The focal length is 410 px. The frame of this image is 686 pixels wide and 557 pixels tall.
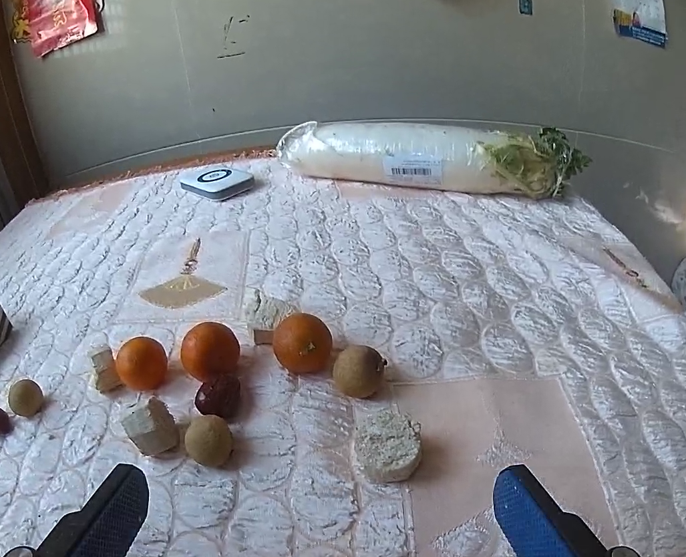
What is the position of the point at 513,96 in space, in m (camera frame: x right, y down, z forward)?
(0.348, -0.384, 0.735)

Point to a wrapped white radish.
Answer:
(419, 159)

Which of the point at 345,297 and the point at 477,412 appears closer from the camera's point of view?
the point at 477,412

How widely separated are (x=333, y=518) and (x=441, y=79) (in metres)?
0.77

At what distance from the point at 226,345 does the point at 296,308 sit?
7.1cm

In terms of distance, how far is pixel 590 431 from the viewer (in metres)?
0.18

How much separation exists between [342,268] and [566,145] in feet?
0.95

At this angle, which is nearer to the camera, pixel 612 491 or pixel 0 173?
pixel 612 491

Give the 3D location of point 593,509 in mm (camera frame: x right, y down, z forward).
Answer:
(121, 100, 143)

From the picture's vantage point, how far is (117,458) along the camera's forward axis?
179 millimetres

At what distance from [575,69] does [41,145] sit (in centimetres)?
114.0

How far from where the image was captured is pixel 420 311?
27.0cm

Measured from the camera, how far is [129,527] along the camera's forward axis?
81 millimetres

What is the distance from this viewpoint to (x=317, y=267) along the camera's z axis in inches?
12.56

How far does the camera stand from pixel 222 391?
200mm

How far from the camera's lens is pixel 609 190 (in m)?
0.85

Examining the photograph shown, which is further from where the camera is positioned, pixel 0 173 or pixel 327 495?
pixel 0 173

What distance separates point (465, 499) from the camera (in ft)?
0.52
